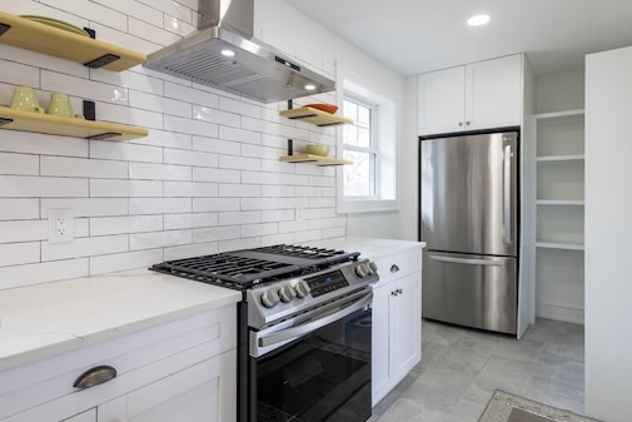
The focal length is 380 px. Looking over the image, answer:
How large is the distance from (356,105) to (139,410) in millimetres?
3147

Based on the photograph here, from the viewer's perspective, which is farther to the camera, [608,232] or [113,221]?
[608,232]

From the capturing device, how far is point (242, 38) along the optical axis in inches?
60.2

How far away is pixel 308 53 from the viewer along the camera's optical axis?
105 inches

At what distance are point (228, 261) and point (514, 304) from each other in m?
2.79

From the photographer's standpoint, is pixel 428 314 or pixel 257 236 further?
pixel 428 314

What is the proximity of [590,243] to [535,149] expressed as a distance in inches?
76.9

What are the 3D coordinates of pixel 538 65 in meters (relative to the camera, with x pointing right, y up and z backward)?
(2.23, 1.45, -3.71)

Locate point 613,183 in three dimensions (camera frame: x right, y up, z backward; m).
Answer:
(1.71, 0.16, -2.14)

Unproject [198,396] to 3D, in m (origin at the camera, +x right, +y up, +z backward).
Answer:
(-0.38, -0.59, -1.23)

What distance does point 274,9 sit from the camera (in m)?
2.37

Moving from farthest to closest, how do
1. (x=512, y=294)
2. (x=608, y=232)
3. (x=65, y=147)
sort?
(x=512, y=294), (x=608, y=232), (x=65, y=147)

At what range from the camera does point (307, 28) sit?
2647 millimetres

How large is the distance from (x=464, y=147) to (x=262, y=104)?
2.16 m

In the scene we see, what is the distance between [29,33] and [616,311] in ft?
9.97

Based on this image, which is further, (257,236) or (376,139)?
(376,139)

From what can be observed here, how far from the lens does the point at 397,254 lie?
2.37 metres

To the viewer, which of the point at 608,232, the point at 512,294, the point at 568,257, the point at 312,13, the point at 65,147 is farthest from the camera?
the point at 568,257

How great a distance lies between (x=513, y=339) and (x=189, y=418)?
10.3 feet

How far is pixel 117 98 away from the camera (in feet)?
5.25

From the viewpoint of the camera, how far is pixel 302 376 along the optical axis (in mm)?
1520

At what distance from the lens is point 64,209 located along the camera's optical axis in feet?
4.77

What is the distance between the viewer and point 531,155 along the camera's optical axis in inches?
145
